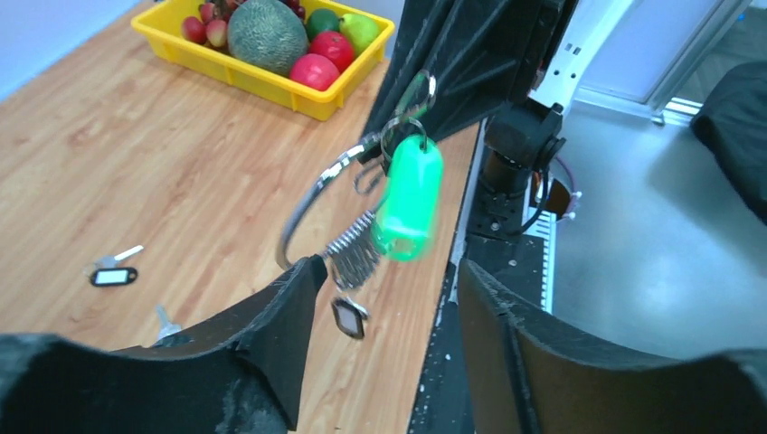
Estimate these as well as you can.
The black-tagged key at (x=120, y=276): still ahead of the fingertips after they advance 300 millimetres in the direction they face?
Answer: no
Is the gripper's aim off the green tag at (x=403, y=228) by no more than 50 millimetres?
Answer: yes
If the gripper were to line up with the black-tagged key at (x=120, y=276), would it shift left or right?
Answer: left
